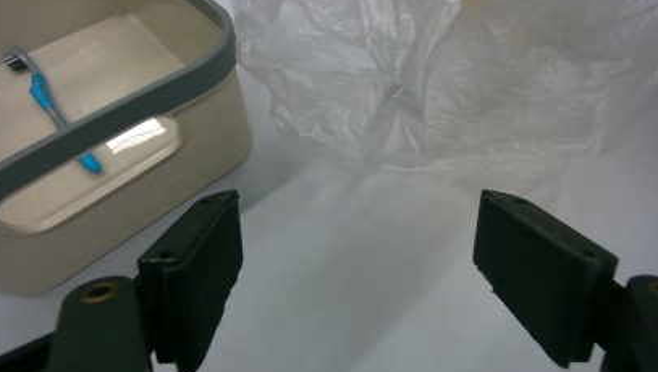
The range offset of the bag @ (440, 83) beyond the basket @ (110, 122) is 121 millimeters.
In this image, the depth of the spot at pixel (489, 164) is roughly 232 millimeters.
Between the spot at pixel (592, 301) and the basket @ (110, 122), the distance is 179 millimeters.
